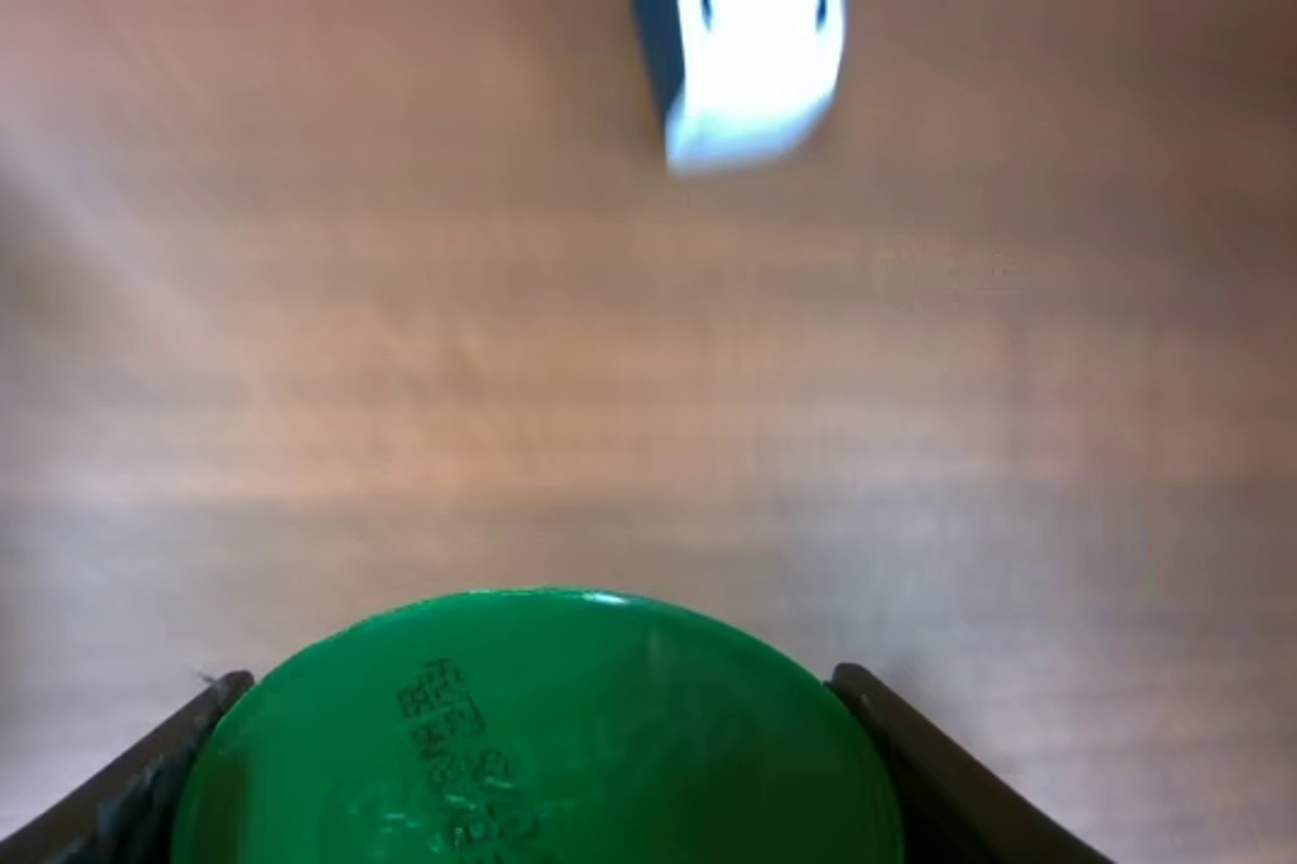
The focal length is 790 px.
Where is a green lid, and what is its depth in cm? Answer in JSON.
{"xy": [538, 729], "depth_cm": 7.5}
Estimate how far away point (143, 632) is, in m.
0.336
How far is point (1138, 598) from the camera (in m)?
0.460
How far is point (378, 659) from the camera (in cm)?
7.9
